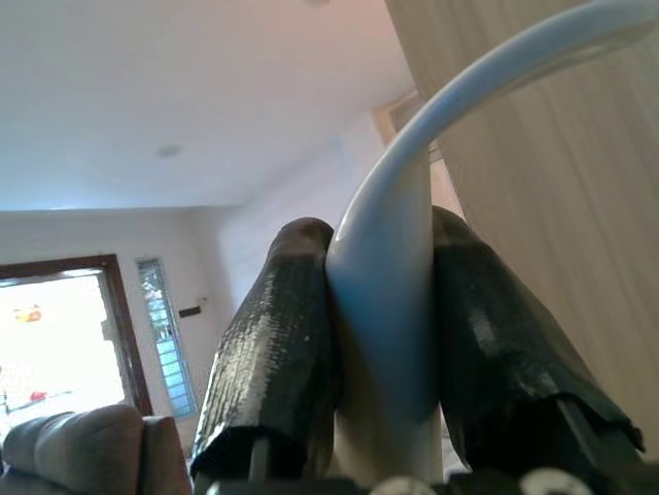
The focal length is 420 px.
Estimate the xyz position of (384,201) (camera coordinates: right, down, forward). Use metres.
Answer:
(0.008, -0.006, 0.064)

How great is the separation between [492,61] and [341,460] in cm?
6.6

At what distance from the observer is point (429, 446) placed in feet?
0.23

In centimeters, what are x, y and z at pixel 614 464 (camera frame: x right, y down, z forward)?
(3.8, 3.0, 5.6)

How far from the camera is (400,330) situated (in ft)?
0.22

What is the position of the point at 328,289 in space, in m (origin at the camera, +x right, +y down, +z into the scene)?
(0.000, 0.007, 0.066)

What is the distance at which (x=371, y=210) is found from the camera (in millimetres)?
64

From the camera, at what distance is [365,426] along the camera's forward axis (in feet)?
0.23

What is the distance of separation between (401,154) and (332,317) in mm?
27

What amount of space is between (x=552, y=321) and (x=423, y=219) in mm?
23

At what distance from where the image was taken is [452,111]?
0.06 m

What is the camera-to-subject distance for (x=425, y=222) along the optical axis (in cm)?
6.6

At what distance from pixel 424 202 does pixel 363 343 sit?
2.5 centimetres

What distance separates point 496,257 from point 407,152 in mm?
23

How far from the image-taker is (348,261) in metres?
0.06

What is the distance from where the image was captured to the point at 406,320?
68mm

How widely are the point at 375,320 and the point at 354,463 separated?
2.5 centimetres

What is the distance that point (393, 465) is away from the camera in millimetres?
72
